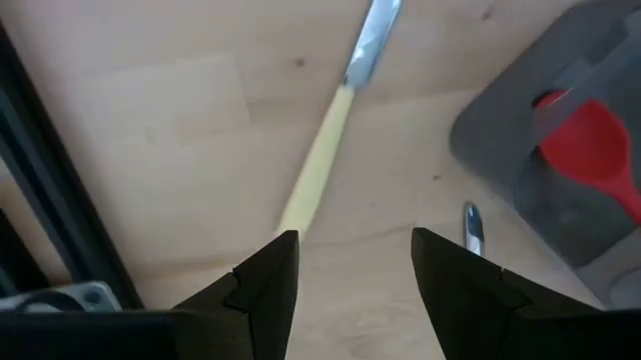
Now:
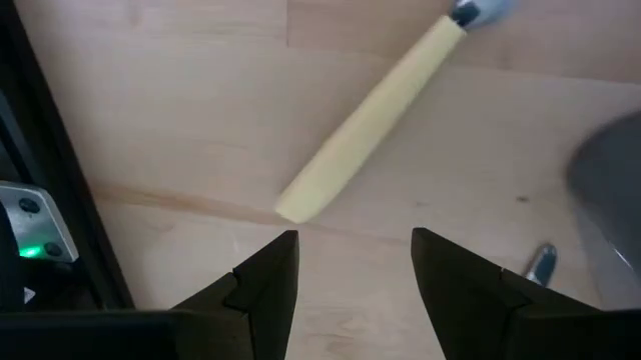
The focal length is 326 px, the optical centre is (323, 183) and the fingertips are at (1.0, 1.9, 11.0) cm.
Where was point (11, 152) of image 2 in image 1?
[74, 256]
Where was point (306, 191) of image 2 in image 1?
[297, 213]
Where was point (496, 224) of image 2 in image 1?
[428, 201]
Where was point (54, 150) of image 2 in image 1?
[104, 248]
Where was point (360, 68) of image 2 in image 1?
[301, 129]
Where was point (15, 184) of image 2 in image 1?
[79, 283]
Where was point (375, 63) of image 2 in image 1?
[309, 123]
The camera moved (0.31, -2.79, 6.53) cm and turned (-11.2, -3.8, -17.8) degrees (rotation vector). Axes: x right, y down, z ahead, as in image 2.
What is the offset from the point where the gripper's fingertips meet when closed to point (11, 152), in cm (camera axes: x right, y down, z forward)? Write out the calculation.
In image 1: (74, 256)
Lens distortion: small
Without the rotation = (74, 256) rotated by (11.2, 3.8, 17.8) degrees = (107, 118)
Disparity in x = 107 - 11 = 96 px
Pixels from centre = 107 - 323 = -216 px
Depth = (focal length * move right - pixels from centre * move ahead) / disparity = (326 * 0.31 - (-216) * 6.53) / 96 = (101.06 - (-1410.48)) / 96 = 1511.54 / 96 = 15.7 cm
Right of the camera ≈ -15.2 cm
Down from the camera ≈ -1.5 cm
From the fingertips = (right, down, depth) - fingertips = (-15.2, -1.5, 15.7) - (1.0, 1.9, 11.0) = (-16.2, -3.4, 4.7) cm
Between the fingers? no
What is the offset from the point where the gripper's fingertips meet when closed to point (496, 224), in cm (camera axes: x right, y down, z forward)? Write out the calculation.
In image 1: (428, 201)
Lens distortion: small
Without the rotation = (428, 201) rotated by (11.2, 3.8, 17.8) degrees = (451, 173)
Disparity in y = 173 - 224 = -51 px
Pixels from centre = 173 - 183 = -10 px
Depth = (focal length * move down - pixels from centre * move ahead) / disparity = (326 * (-2.79) - (-10) * 6.53) / (-51) = (-909.54 - (-65.3)) / (-51) = -844.24 / (-51) = 16.6 cm
Right of the camera = (x - centre x) * depth / focal length = (496 - 323) * 16.6 / 326 = 8.8 cm
Down from the camera = (y - centre y) * depth / focal length = (224 - 183) * 16.6 / 326 = 2.1 cm
From the fingertips = (right, down, depth) - fingertips = (8.8, 2.1, 16.6) - (1.0, 1.9, 11.0) = (7.8, 0.2, 5.6) cm
Between the fingers? no
